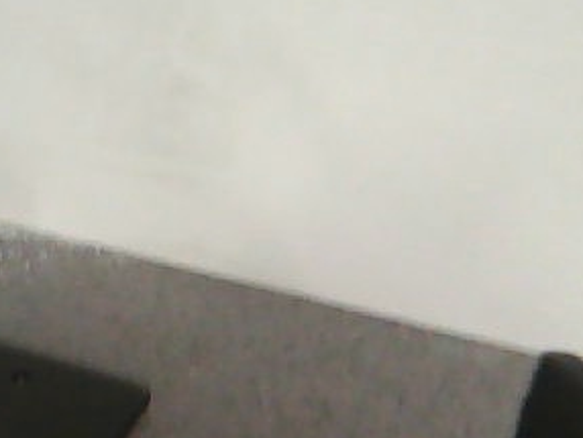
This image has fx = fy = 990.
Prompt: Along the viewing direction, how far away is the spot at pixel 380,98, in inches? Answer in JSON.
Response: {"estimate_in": 17.6}

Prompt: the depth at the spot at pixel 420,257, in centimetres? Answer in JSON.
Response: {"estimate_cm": 47.6}

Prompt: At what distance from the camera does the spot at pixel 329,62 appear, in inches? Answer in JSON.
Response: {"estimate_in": 17.6}

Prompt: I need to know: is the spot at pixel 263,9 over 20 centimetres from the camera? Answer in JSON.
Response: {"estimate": true}

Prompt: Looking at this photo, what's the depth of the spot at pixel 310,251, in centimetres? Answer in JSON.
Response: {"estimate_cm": 49.2}

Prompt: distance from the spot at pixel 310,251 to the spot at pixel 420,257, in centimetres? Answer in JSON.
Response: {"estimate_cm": 5.3}

